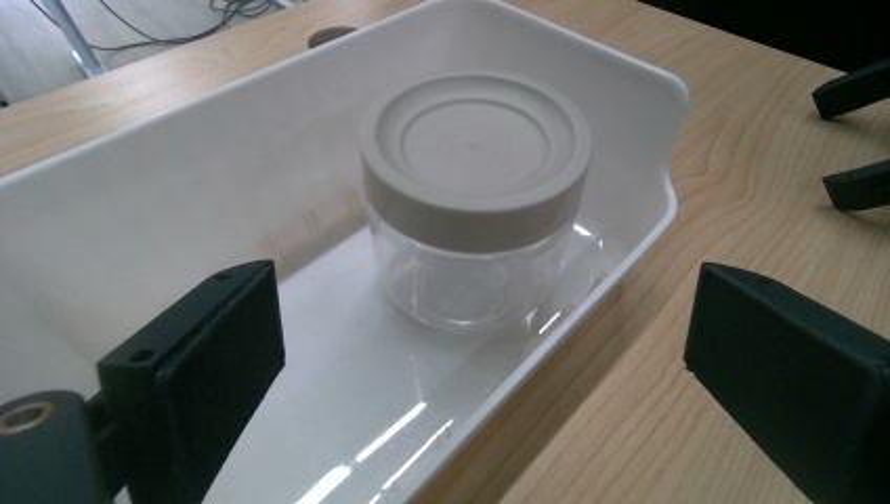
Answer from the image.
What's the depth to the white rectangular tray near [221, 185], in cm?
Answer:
18.6 cm
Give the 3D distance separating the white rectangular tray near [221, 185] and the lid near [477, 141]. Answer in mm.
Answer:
107 mm
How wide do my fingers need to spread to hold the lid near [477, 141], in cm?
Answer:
7.2 cm
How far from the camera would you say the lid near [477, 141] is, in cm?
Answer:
15.7 cm
